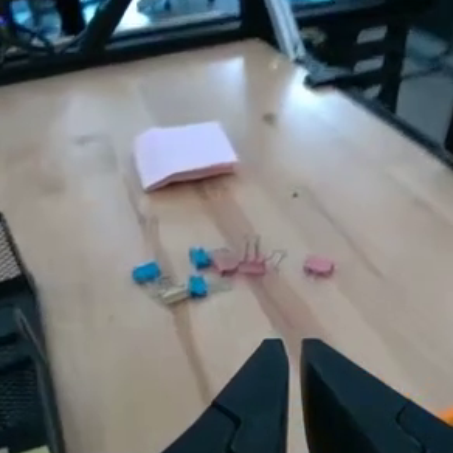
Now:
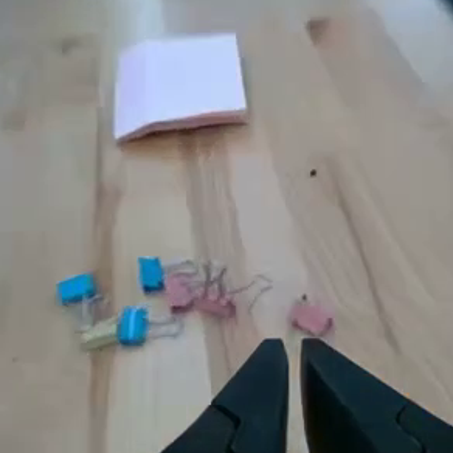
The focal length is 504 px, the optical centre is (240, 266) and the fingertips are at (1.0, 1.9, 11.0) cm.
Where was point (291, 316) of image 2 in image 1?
[305, 266]
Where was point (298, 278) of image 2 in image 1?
[303, 250]
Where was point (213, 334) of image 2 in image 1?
[255, 285]
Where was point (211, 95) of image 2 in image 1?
[212, 154]
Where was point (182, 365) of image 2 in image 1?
[240, 305]
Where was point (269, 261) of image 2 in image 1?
[279, 243]
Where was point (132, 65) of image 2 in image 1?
[147, 142]
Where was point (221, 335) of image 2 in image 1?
[261, 285]
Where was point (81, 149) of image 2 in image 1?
[116, 198]
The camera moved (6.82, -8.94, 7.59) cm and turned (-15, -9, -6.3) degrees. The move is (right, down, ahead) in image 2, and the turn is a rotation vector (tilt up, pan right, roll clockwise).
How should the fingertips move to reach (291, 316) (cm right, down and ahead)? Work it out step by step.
Same point in image 1: (305, 266)
Lens distortion: small
Without the rotation = (305, 266) rotated by (15, 9, 6.3) degrees = (399, 141)
Parallax in y = 141 - 316 = -175 px
Pixels from centre = 141 - 266 = -125 px
Depth = (focal length * move down - pixels from centre * move ahead) / parallax = (504 * (-8.94) - (-125) * 7.59) / (-175) = (-4505.76 - (-948.75)) / (-175) = -3557.01 / (-175) = 20.3 cm
Right of the camera = (x - centre x) * depth / focal length = (291 - 240) * 20.3 / 504 = 2.1 cm
Down from the camera = (y - centre y) * depth / focal length = (316 - 266) * 20.3 / 504 = 2.0 cm
From the fingertips = (right, down, depth) - fingertips = (2.1, 2.0, 20.3) - (1.0, 1.9, 11.0) = (1.1, 0.1, 9.3) cm
Would closing now pinch that exact spot? no
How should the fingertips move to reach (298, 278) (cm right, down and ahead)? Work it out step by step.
Same point in image 1: (303, 250)
Lens distortion: small
Without the rotation = (303, 250) rotated by (15, 9, 6.3) degrees = (400, 123)
Parallax in y = 123 - 278 = -155 px
Pixels from centre = 123 - 266 = -143 px
Depth = (focal length * move down - pixels from centre * move ahead) / parallax = (504 * (-8.94) - (-143) * 7.59) / (-155) = (-4505.76 - (-1085.37)) / (-155) = -3420.39 / (-155) = 22.1 cm
Right of the camera = (x - centre x) * depth / focal length = (298 - 240) * 22.1 / 504 = 2.5 cm
Down from the camera = (y - centre y) * depth / focal length = (278 - 266) * 22.1 / 504 = 0.5 cm
From the fingertips = (right, down, depth) - fingertips = (2.5, 0.5, 22.1) - (1.0, 1.9, 11.0) = (1.5, -1.4, 11.1) cm
Would closing now pinch that exact spot? no
